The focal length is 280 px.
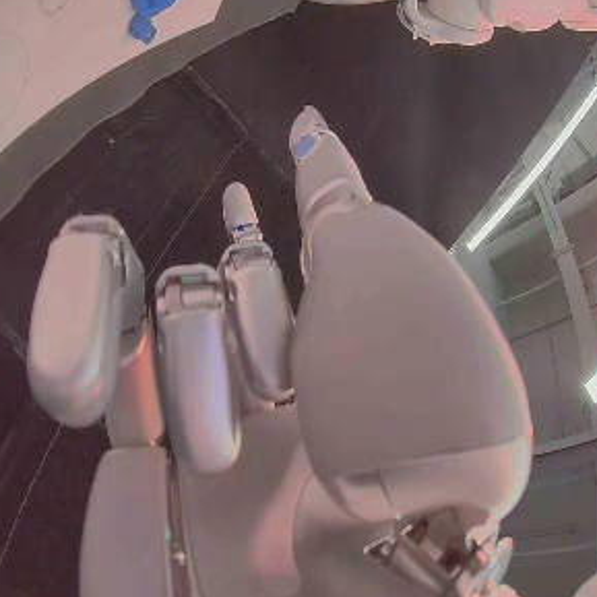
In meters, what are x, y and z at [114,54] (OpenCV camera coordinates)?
(-0.183, -0.176, 0.192)

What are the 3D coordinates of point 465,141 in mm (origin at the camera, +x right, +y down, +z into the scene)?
(733, -530, 996)

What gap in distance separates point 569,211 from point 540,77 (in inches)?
86.51

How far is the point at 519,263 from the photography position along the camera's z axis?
2537 millimetres

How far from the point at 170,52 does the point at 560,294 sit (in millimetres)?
3271

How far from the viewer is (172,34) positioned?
10.03 inches

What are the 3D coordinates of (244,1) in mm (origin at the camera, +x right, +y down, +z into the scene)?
(-99, -388, 349)

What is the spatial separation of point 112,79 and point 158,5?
88 millimetres

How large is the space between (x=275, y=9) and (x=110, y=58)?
1.607 feet

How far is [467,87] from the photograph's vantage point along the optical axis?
866 mm

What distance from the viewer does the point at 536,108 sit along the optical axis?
0.870 metres

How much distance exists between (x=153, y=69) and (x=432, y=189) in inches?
46.12

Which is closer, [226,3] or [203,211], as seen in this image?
[226,3]

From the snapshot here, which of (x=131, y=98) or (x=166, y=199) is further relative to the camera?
(x=166, y=199)

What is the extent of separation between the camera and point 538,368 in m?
2.149

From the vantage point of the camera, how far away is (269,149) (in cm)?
94.7

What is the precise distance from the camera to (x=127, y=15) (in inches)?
6.59

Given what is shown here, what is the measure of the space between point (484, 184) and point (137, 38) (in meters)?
1.408

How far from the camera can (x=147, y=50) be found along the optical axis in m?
0.237

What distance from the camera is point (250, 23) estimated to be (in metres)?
0.450

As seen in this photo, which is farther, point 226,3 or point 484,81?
point 484,81
